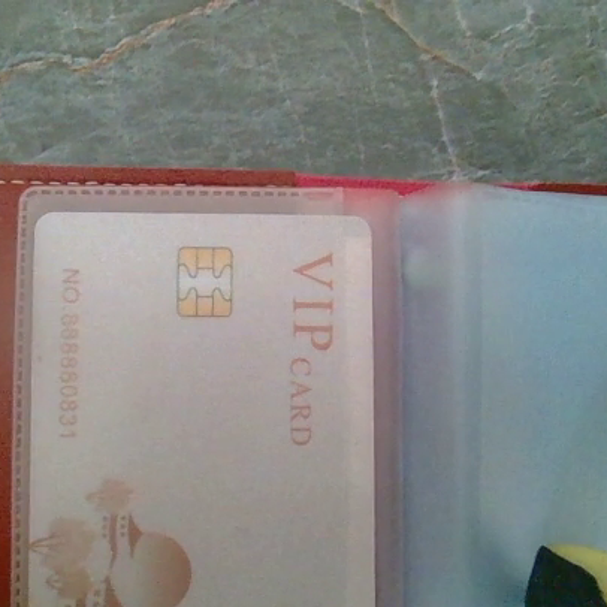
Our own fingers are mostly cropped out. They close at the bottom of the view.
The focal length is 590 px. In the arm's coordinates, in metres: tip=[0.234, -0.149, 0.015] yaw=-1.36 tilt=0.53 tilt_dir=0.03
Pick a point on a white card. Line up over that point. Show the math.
White card: pixel (199, 432)
Going straight down, the gripper lands at: (240, 577)
Offset right in the picture ≈ -0.006 m
Offset up in the picture ≈ 0.023 m
Picture right, in the arm's axes = (cos(yaw), sin(yaw)) = (cos(-1.36), sin(-1.36)) = (0.209, -0.978)
Picture up, in the arm's axes = (-sin(yaw), cos(yaw)) = (0.978, 0.209)
Move = offset right · picture right + offset up · picture up = -0.006 · (0.209, -0.978) + 0.023 · (0.978, 0.209) = (0.021, 0.011) m
Target = tip + move = (0.234, -0.149) + (0.021, 0.011) = (0.255, -0.138) m
Length of the move = √(0.021² + 0.011²) = 0.024 m
Lined up to begin with (within 0.02 m)? 0.024 ≥ 0.02, so no
